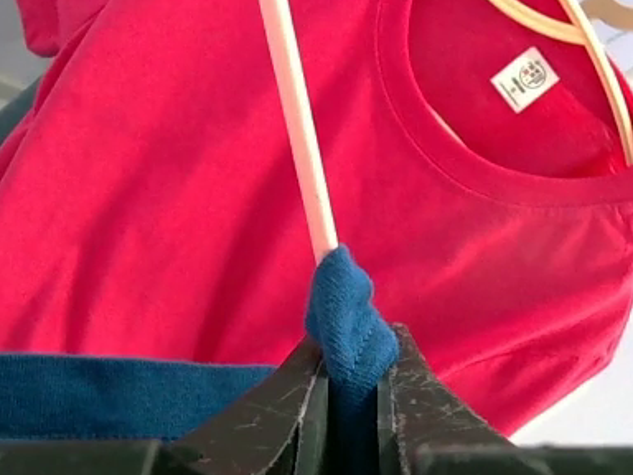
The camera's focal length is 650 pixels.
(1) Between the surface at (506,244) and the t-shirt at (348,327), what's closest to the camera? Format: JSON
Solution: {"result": "t-shirt at (348,327)"}
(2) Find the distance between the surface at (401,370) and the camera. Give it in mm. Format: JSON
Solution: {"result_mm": 107}
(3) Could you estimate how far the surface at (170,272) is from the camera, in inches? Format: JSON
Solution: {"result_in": 16.1}
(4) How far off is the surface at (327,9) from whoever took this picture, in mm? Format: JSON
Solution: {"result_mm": 368}
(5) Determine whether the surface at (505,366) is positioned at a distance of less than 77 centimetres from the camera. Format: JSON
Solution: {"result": true}
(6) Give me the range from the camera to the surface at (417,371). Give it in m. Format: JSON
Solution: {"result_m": 0.106}
